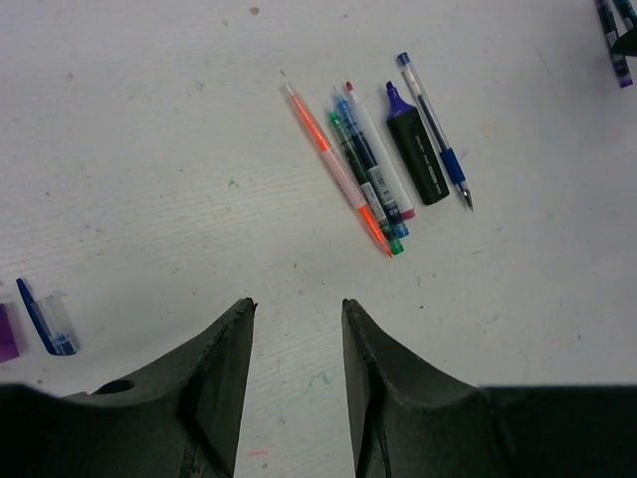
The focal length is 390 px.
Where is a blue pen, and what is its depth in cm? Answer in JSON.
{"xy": [448, 156], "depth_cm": 31.3}
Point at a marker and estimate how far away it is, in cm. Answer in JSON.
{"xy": [332, 161], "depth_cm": 27.7}
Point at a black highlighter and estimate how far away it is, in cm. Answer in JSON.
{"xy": [405, 124], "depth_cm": 29.1}
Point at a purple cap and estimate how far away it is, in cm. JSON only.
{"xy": [5, 334], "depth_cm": 20.5}
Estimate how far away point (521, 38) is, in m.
0.359
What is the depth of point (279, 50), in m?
0.276
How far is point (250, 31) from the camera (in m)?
0.269
